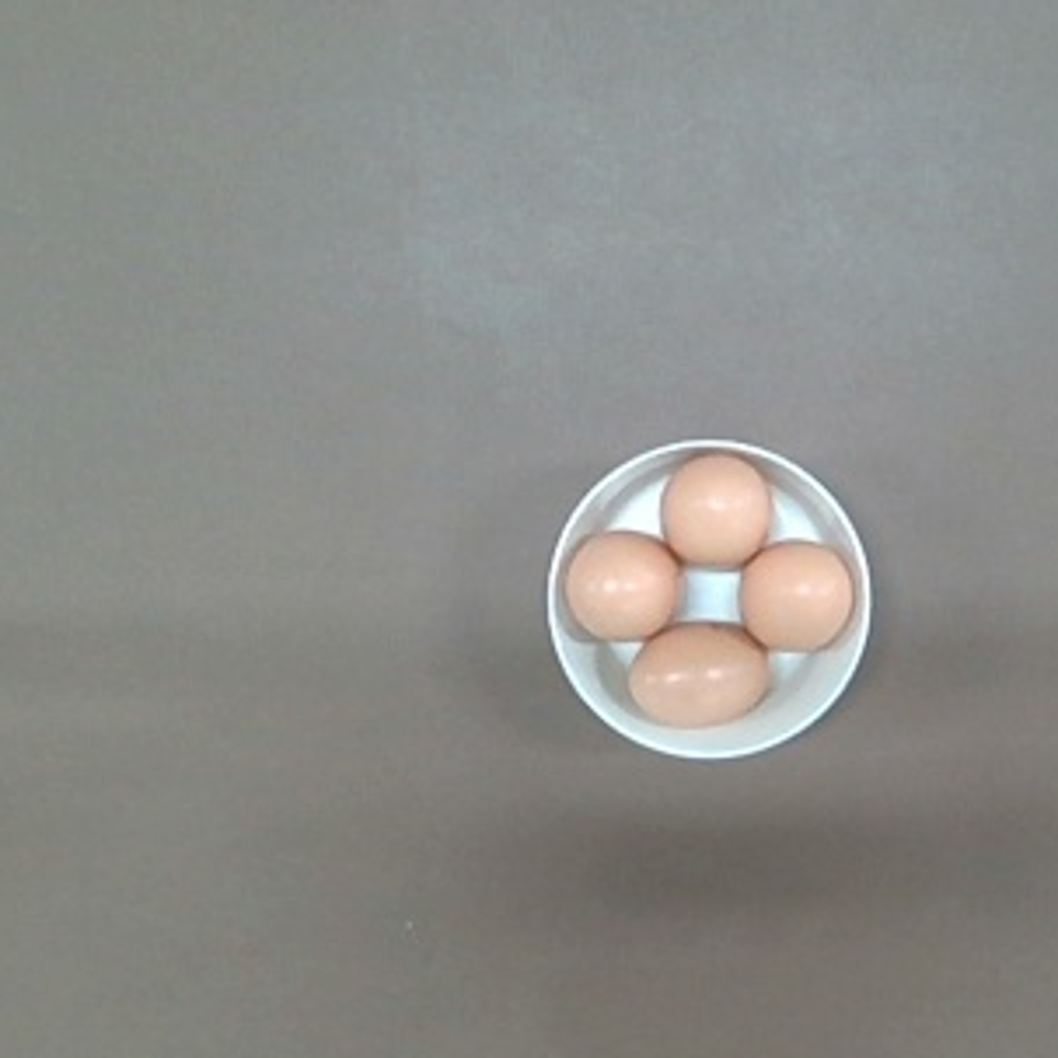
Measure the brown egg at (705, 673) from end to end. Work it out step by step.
True size ≈ 5.2 cm
Edge pixels: (630, 673), (766, 673)
Apparent size = 766 - 630 = 136 px
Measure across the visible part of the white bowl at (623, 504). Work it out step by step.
True size ≈ 12.1 cm
Edge pixels: (549, 600), (871, 600)
Apparent size = 871 - 549 = 322 px
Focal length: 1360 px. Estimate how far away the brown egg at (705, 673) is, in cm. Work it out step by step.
Distance from the camera = focal length · true size / apparent size = 1360 · 5.2 / 136 = 52.0 cm
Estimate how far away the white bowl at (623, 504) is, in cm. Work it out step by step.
Distance from the camera = focal length · true size / apparent size = 1360 · 12.1 / 322 = 51.1 cm
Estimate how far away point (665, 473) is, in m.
0.52
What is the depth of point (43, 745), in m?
0.57
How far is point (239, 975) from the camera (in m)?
0.59
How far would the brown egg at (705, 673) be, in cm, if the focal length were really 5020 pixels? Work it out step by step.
Distance from the camera = focal length · true size / apparent size = 5020 · 5.2 / 136 = 191.9 cm
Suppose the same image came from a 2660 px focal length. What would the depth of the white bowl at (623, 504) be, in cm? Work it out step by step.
Distance from the camera = focal length · true size / apparent size = 2660 · 12.1 / 322 = 100.0 cm
